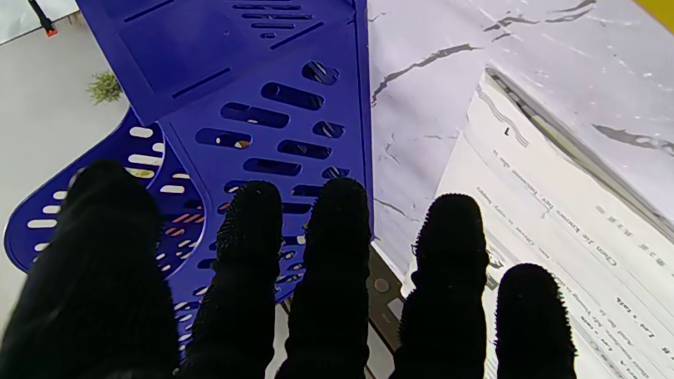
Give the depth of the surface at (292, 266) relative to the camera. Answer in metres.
0.38 metres
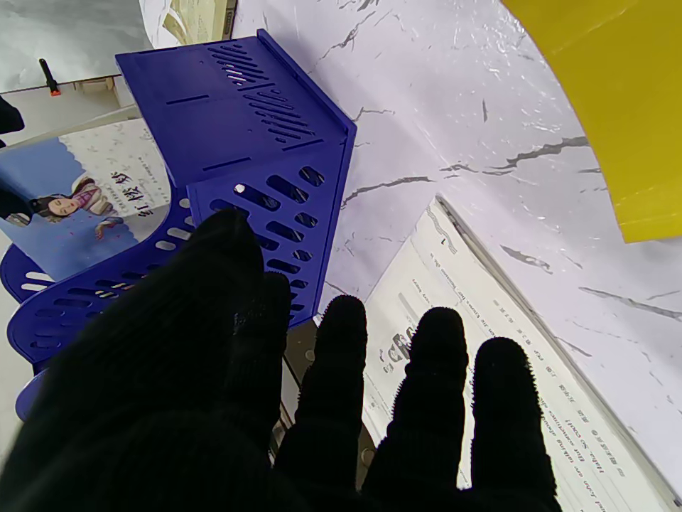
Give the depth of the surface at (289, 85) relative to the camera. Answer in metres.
0.30 metres
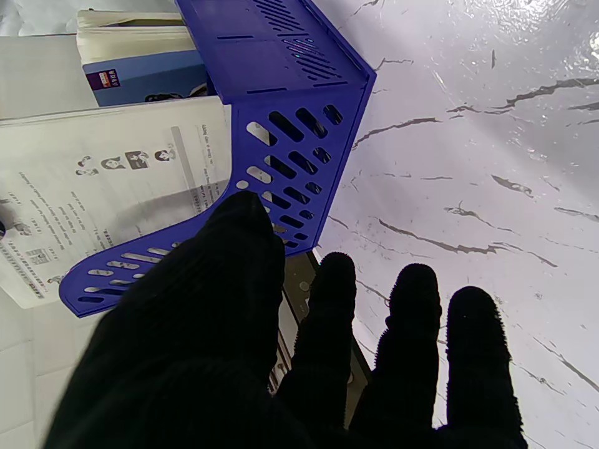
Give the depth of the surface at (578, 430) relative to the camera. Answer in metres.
0.18 metres
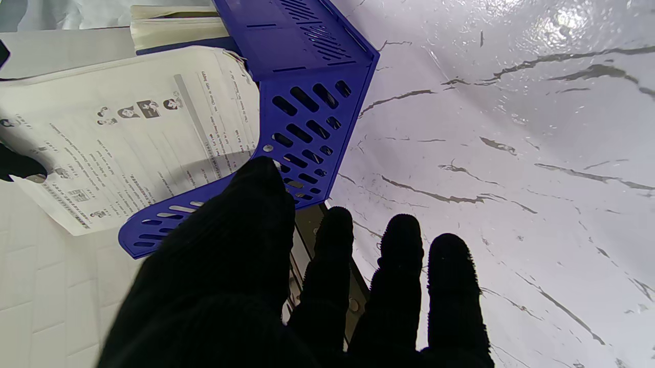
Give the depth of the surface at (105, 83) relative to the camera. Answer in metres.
0.26 metres
